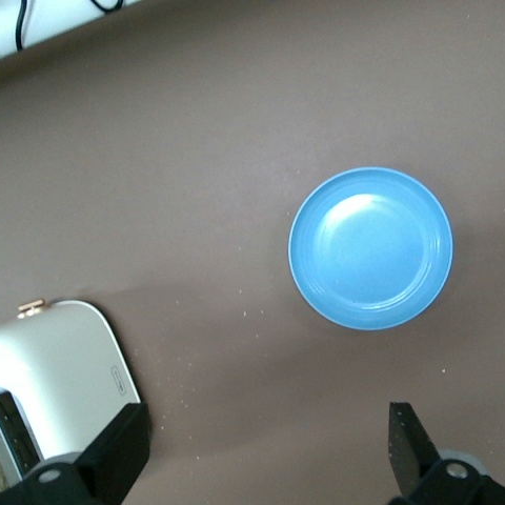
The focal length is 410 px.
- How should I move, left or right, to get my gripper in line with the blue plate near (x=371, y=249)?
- Right.
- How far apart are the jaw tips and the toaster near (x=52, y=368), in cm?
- ~34.4 centimeters.
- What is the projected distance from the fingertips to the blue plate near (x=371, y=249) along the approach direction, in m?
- ~0.350 meters.
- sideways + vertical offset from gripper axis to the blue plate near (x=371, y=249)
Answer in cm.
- Right 10.5 centimeters, then up 4.1 centimeters.
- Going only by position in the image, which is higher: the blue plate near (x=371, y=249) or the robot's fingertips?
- The blue plate near (x=371, y=249).
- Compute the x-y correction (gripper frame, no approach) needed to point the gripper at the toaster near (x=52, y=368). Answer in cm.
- Left 23.7 centimeters, then down 7.2 centimeters.
